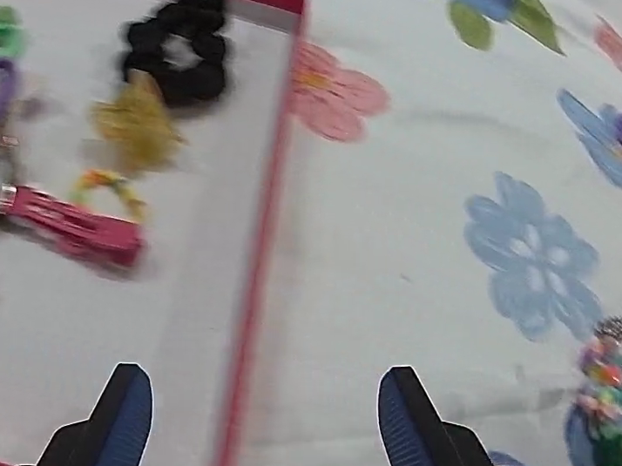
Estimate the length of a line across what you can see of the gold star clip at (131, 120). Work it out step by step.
Real size ≈ 3.9 cm
Endpoints: (118, 92), (156, 170)
Apparent size = √((156 − 118)² + (170 − 92)²) = 87 px
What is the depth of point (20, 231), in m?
0.20
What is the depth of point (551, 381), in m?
0.23
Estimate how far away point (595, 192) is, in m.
0.33
